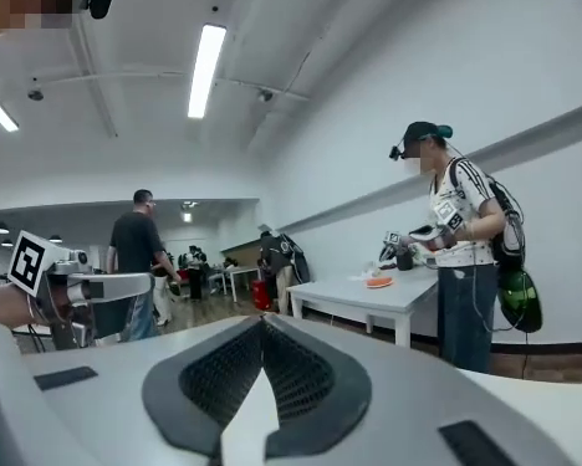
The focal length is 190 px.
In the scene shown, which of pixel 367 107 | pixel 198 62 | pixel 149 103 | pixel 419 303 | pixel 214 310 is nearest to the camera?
pixel 419 303

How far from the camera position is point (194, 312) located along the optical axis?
335.1cm

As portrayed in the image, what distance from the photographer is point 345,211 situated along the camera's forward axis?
7.115ft

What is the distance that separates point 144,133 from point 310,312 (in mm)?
4132

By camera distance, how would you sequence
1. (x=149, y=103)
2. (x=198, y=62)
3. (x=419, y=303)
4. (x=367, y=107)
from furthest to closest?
1. (x=149, y=103)
2. (x=367, y=107)
3. (x=198, y=62)
4. (x=419, y=303)

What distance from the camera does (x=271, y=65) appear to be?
6.090 ft

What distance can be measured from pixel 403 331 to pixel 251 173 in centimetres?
338.2

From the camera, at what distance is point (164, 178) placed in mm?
2635

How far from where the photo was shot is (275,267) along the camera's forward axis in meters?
2.560

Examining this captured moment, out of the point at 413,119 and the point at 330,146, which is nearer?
the point at 413,119

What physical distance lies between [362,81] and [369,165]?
89.3cm

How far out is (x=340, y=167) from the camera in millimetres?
2044

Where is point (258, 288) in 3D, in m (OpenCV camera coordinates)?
(-0.595, 1.046, 3.400)

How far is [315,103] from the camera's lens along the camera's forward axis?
85.73 inches

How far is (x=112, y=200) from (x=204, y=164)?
5.526 feet

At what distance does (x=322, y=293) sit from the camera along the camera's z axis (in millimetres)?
1260

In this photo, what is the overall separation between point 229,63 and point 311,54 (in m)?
0.954

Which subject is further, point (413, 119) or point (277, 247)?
point (277, 247)

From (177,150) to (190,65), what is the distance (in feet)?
5.056

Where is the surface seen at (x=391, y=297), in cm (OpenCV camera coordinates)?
(51.1, 32.7, 90.2)

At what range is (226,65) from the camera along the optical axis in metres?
1.659

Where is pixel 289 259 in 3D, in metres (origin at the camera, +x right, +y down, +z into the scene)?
(-0.022, 0.351, 2.523)

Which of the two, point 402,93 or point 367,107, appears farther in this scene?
point 367,107
